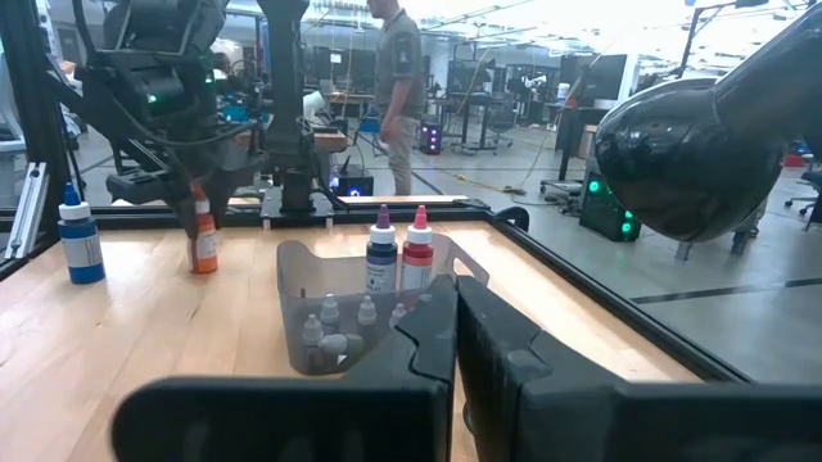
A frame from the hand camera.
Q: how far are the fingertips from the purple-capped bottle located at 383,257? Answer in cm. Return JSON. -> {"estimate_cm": 36.5}
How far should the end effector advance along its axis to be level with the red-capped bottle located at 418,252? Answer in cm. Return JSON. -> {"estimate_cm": 33.9}
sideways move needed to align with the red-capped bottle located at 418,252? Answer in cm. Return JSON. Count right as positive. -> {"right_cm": -0.4}
